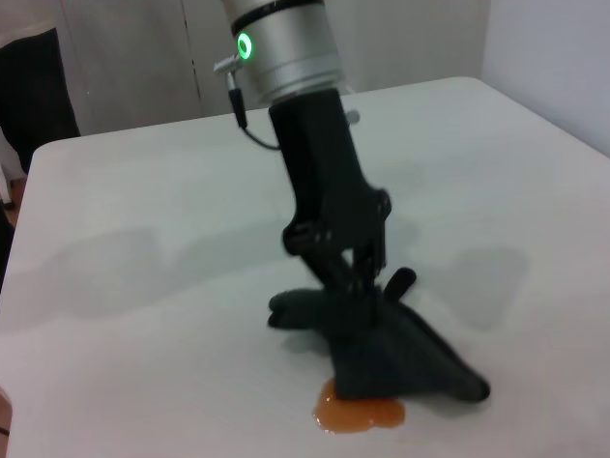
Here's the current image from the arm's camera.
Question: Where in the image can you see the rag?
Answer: column 397, row 351

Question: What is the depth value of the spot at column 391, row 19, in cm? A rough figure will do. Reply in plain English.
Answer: The spot at column 391, row 19 appears at a camera distance of 119 centimeters.

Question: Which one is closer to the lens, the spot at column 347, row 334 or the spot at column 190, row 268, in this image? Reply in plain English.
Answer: In the comparison between the spot at column 347, row 334 and the spot at column 190, row 268, the closer to the camera is the spot at column 347, row 334.

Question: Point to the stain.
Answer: column 360, row 414

